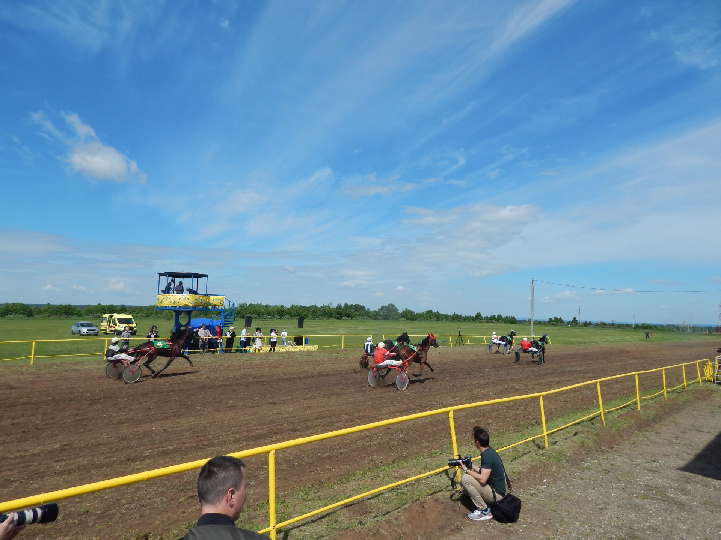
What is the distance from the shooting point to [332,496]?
5887 mm

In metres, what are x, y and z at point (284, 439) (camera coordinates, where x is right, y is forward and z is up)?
(-1.57, 8.45, -3.52)

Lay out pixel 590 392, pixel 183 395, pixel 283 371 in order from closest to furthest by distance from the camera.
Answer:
pixel 183 395 → pixel 590 392 → pixel 283 371

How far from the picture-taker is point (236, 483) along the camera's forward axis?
2346mm

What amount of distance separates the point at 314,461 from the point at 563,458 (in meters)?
4.83

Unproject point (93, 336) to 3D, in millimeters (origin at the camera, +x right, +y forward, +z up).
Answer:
(-25228, 38625, -6267)

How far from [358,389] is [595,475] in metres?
8.02

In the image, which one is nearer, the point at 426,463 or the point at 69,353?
the point at 426,463

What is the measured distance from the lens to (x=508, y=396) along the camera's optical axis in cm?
1388

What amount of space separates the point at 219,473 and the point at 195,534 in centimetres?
43

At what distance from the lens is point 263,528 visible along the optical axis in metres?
5.03

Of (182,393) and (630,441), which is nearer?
(630,441)

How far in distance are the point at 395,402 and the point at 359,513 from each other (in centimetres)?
692

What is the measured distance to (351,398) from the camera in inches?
492

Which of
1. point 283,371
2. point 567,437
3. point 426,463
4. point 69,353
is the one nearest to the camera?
point 426,463

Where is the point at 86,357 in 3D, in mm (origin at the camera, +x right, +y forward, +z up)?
(-13221, 19688, -4226)

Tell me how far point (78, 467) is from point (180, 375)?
30.6 ft

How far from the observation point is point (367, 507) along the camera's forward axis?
5582 millimetres

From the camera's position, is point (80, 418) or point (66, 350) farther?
point (66, 350)

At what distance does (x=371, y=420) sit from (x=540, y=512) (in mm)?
4844

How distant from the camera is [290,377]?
15945 millimetres

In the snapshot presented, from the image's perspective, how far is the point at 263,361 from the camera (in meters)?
20.4

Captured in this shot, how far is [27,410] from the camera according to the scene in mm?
10227
